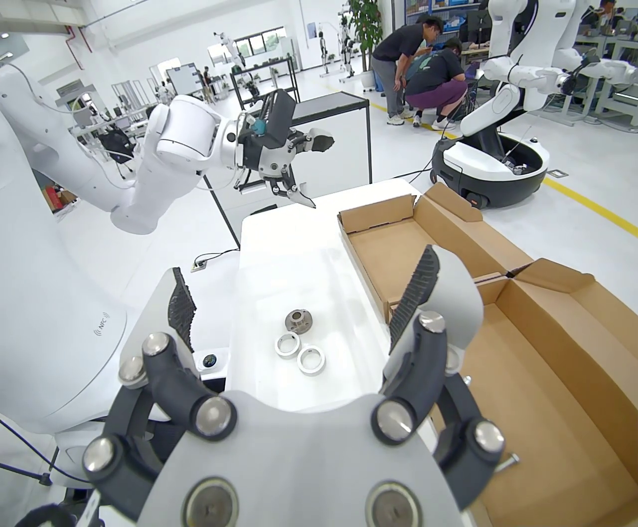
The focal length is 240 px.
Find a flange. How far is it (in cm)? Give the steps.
Pixel: (299, 321)
Opposite edges: (286, 316), (311, 326)
Size in pixels = √((311 - 286)² + (326 - 316)²) = 27 px
Physical size ≈ 5.3 cm
Distance = focal length · physical size / size in pixels = 240 · 5.3 / 27 = 47.1 cm
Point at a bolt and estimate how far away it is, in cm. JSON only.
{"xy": [506, 462], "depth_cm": 26.1}
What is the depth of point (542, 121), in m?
2.53
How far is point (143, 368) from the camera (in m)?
0.07
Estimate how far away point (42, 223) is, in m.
0.31
